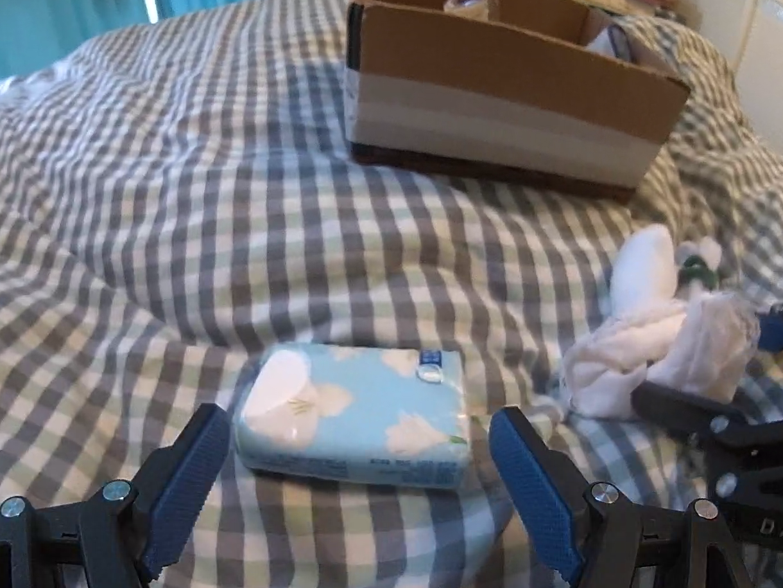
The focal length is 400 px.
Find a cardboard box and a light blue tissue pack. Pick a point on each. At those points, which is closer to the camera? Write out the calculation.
Cardboard box: at (507, 87), depth ≈ 17.7 cm
Light blue tissue pack: at (353, 414), depth ≈ 12.0 cm
Comparison: 12.0 < 17.7
Answer: light blue tissue pack
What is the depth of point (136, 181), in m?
0.225
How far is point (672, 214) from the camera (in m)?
0.210
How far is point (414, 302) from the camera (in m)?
0.175
